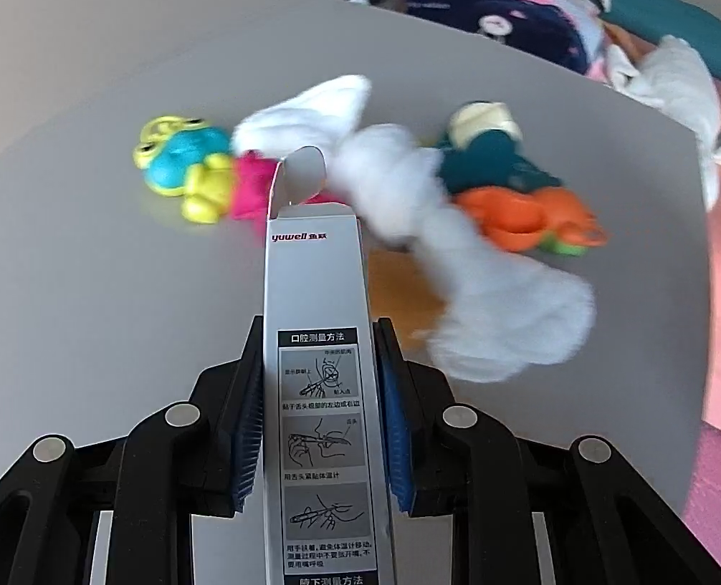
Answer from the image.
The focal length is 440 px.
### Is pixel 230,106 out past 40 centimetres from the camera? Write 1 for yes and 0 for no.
0

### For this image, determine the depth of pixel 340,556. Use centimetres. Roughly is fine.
8

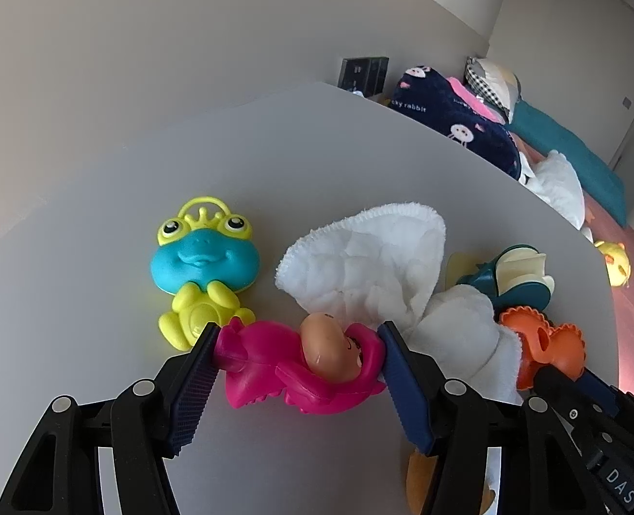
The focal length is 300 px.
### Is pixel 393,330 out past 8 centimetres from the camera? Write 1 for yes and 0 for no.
1

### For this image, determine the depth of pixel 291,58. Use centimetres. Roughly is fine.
31

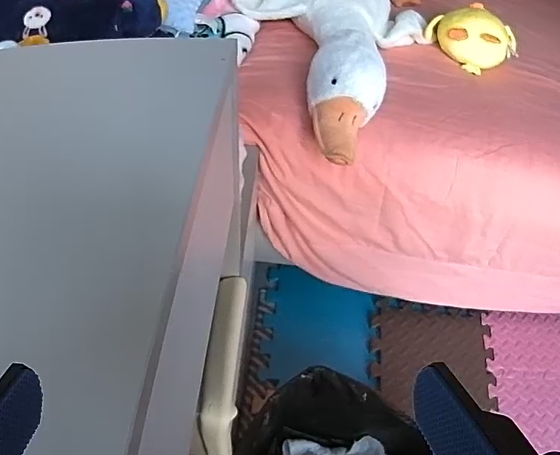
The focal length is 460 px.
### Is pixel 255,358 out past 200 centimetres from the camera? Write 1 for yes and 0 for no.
0

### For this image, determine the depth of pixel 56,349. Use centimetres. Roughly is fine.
17

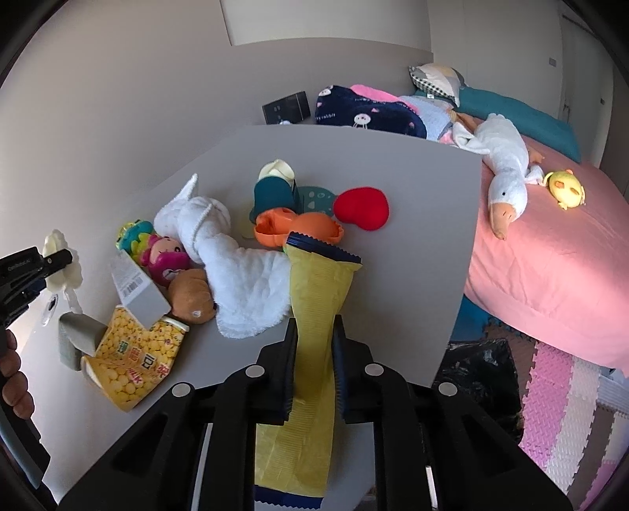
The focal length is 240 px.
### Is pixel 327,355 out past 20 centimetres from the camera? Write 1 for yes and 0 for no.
0

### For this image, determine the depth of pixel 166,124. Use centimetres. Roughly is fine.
33

